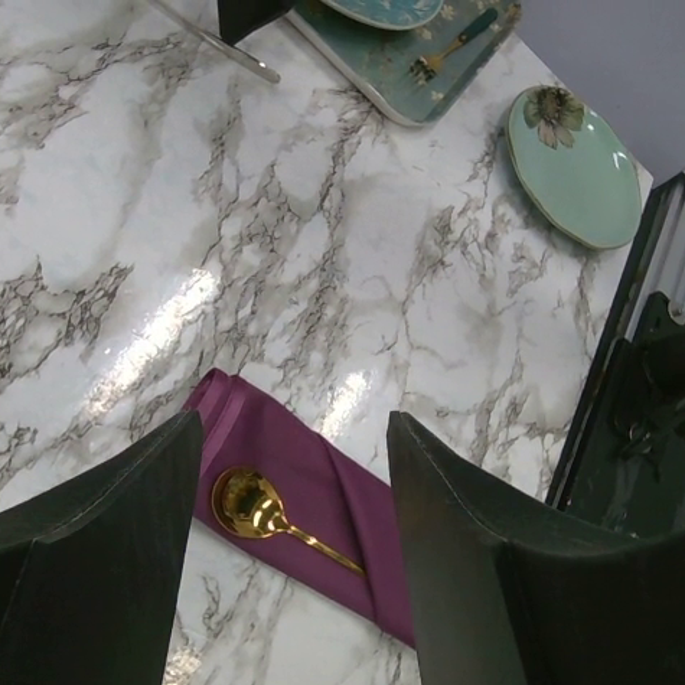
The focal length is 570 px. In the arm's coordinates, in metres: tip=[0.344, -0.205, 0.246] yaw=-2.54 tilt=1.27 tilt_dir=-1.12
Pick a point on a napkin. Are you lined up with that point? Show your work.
Napkin: at (336, 501)
Spot straight below the gripper: (147, 506)
Error right in the picture ~ 0.121 m
Error up in the picture ~ 0.007 m
Picture right, in the arm's axes = (cos(yaw), sin(yaw)) = (cos(-2.54), sin(-2.54)) = (-0.824, -0.566)
Picture up, in the arm's axes = (-sin(yaw), cos(yaw)) = (0.566, -0.824)
Move = error right * picture right + error up * picture up = 0.121 * (-0.824, -0.566) + 0.007 * (0.566, -0.824) = (-0.096, -0.074) m
Target = tip + move = (0.344, -0.205) + (-0.096, -0.074) = (0.248, -0.279) m
Distance to move = sqrt((-0.096)**2 + (-0.074)**2) = 0.121 m
Lined up (within 0.02 m)? 0.121 >= 0.02, so no
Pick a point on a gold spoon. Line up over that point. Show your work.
Gold spoon: at (247, 505)
Spot straight below the gripper: (147, 506)
Error right in the picture ~ 0.053 m
Error up in the picture ~ 0.000 m
Picture right, in the arm's axes = (cos(yaw), sin(yaw)) = (cos(-2.54), sin(-2.54)) = (-0.824, -0.566)
Picture up, in the arm's axes = (-sin(yaw), cos(yaw)) = (0.566, -0.824)
Move = error right * picture right + error up * picture up = 0.053 * (-0.824, -0.566) + 0.000 * (0.566, -0.824) = (-0.044, -0.030) m
Target = tip + move = (0.344, -0.205) + (-0.044, -0.030) = (0.300, -0.235) m
Distance to move = sqrt((-0.044)**2 + (-0.030)**2) = 0.053 m
Lined up to begin with (within 0.02 m)? 0.053 >= 0.02, so no
